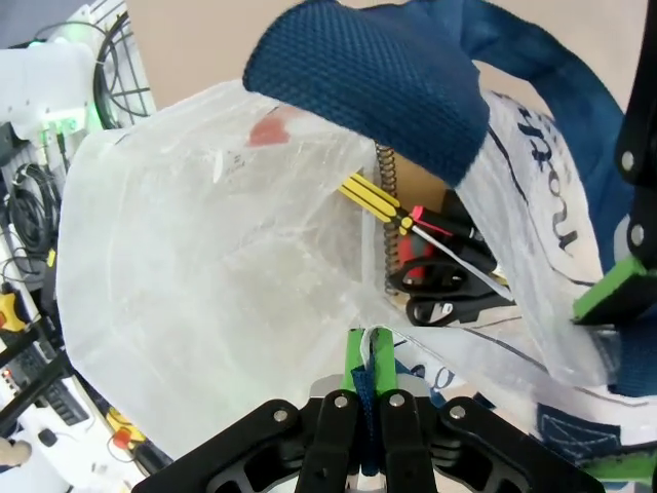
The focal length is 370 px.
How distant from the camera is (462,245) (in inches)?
13.47

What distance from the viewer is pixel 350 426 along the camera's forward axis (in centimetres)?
8.7

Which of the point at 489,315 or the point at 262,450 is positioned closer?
the point at 262,450

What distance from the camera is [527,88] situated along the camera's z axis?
0.289 m

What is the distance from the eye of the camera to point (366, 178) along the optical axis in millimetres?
343

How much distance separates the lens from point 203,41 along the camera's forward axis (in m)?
0.304

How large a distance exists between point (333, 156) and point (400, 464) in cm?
29.2

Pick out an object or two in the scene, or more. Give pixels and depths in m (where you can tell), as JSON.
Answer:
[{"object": "coiled metal spring", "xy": [391, 250], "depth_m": 0.361}, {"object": "small red tag", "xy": [269, 129]}, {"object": "yellow-and-black striped handle", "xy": [370, 198], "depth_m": 0.339}]

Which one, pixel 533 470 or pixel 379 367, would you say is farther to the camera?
pixel 379 367

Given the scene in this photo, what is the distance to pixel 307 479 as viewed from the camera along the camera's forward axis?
0.069 m

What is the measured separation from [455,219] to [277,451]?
297 millimetres

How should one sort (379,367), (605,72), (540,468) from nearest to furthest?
(540,468) < (379,367) < (605,72)

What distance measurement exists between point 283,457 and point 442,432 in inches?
1.70

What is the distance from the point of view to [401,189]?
1.112 ft

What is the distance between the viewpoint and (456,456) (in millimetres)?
86

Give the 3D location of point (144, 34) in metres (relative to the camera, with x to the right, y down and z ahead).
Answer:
(-0.194, -0.231, 0.305)

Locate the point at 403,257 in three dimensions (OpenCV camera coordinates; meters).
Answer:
(0.074, 0.003, 0.359)

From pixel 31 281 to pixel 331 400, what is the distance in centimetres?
107.0
